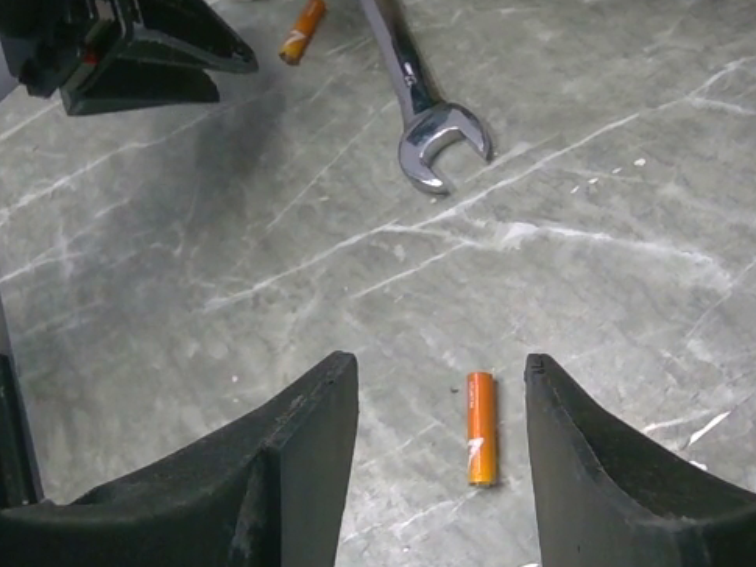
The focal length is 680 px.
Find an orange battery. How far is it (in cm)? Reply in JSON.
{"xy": [482, 402], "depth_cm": 26.0}
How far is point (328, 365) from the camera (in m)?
0.134
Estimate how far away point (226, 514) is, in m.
0.068
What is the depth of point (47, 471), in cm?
34.1
